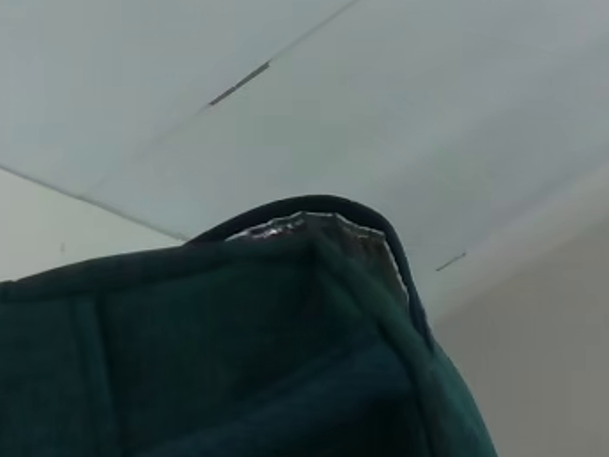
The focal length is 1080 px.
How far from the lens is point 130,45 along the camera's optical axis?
534 millimetres

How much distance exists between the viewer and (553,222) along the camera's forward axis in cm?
135.9

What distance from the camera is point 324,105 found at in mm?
711

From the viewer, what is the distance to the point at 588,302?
1530mm

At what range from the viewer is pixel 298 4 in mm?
579

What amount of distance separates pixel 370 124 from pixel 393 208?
0.216 metres

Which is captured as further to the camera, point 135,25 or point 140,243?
point 140,243

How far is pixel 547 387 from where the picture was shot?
1.525 meters

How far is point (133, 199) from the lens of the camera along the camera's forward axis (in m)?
0.709

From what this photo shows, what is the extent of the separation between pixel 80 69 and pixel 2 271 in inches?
4.27

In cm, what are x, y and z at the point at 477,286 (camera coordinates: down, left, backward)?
(7.7, -23.1, -148.2)

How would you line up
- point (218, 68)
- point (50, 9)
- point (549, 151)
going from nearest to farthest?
1. point (50, 9)
2. point (218, 68)
3. point (549, 151)

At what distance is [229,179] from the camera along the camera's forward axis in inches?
29.51

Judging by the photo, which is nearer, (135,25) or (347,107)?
(135,25)

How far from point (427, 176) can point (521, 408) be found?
0.672 meters

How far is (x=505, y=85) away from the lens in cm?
84.2

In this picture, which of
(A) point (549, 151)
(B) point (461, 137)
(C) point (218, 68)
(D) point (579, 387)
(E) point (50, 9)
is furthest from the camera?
(D) point (579, 387)

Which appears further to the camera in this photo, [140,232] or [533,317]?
[533,317]

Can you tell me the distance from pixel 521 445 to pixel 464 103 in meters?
0.804

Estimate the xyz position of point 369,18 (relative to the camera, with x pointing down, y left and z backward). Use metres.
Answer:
(-0.123, -0.038, -0.632)

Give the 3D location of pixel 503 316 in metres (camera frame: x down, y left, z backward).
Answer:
(0.122, -0.277, -1.546)

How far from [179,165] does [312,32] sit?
0.134 m

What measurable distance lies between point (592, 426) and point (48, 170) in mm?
1084
